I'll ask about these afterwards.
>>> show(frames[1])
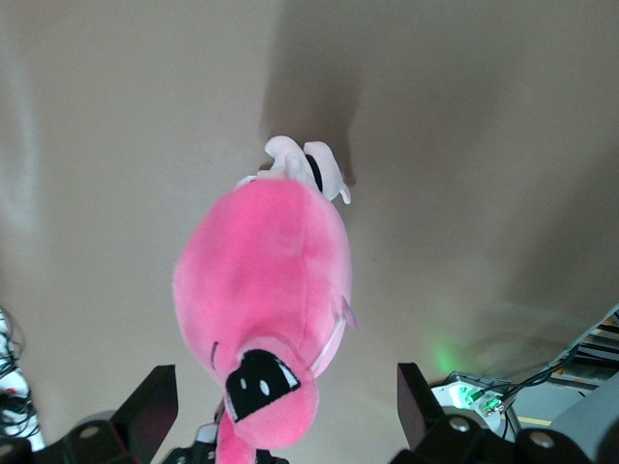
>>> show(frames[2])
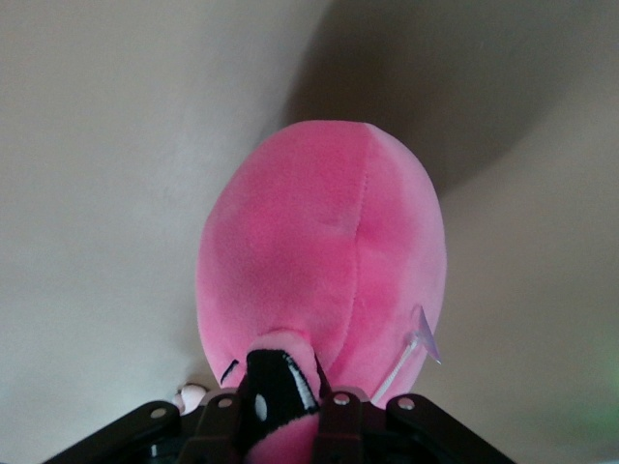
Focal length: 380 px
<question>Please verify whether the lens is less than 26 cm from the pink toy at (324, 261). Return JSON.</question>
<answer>{"estimate": true}</answer>
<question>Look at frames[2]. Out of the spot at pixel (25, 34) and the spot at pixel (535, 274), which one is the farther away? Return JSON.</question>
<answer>{"estimate": "spot at pixel (535, 274)"}</answer>
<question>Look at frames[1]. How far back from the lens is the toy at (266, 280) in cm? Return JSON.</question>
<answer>{"estimate_cm": 25.8}</answer>
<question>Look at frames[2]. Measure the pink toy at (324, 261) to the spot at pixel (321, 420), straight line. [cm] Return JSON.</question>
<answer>{"estimate_cm": 5.5}</answer>
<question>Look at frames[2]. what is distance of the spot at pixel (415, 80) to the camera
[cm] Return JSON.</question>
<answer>{"estimate_cm": 24.5}</answer>
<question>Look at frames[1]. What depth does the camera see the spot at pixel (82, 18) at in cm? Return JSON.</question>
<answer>{"estimate_cm": 44.4}</answer>
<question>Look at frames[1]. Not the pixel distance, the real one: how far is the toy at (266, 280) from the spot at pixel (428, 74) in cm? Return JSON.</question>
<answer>{"estimate_cm": 37.6}</answer>
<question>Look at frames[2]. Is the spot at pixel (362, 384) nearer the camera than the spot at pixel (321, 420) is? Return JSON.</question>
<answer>{"estimate": false}</answer>
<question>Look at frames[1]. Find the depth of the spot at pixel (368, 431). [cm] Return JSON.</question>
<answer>{"estimate_cm": 107.4}</answer>
